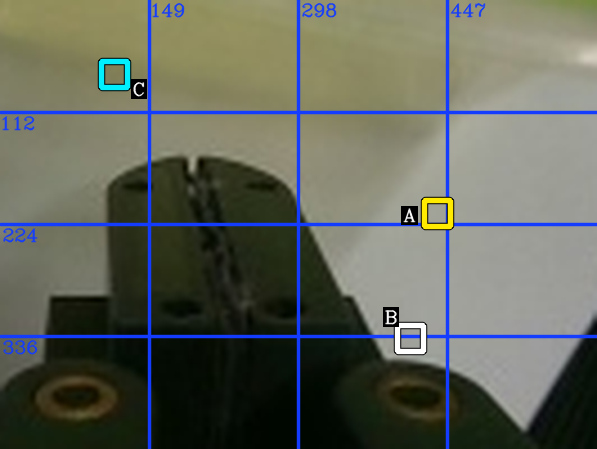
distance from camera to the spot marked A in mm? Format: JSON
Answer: {"value_mm": 149}
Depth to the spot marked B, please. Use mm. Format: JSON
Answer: {"value_mm": 139}
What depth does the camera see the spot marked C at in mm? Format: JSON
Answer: {"value_mm": 138}
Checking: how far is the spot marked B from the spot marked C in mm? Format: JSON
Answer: {"value_mm": 55}
